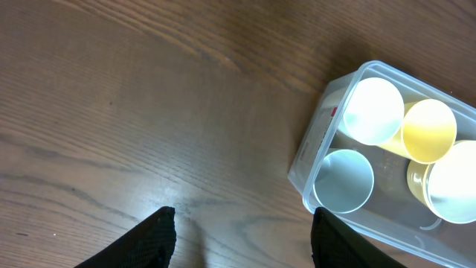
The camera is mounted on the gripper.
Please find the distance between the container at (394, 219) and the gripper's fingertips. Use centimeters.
Close to 41.0 centimeters.
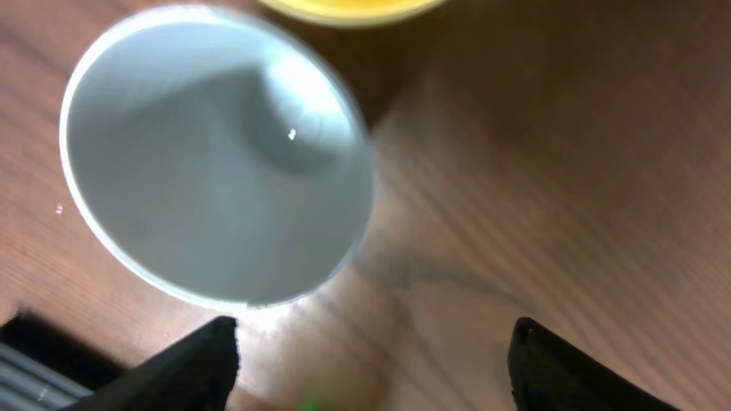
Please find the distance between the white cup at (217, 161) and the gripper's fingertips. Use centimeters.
Close to 9.8 centimeters.
